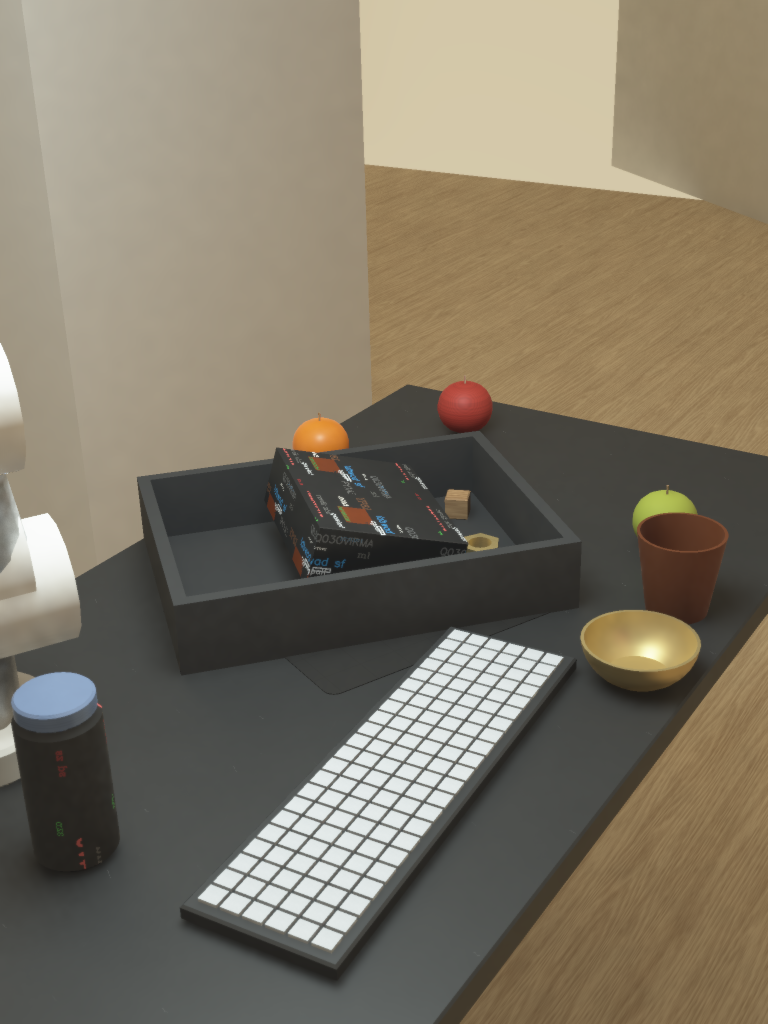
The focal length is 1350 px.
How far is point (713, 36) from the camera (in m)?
5.405
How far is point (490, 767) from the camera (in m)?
1.096
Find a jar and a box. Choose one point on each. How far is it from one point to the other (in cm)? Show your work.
Jar: at (65, 771), depth ≈ 97.0 cm
Box: at (355, 513), depth ≈ 134.5 cm
Gap across the image ≈ 27.3 cm
Depth gap = 134.5 − 97.0 = 37.5 cm
Total distance = √(gap across the image² + depth gap²) = √(27.3² + 37.5²) = 46.4 cm
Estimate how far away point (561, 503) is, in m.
1.570
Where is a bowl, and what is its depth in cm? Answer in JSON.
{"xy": [640, 648], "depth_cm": 126.3}
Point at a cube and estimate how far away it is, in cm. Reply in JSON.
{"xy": [457, 504], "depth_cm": 152.3}
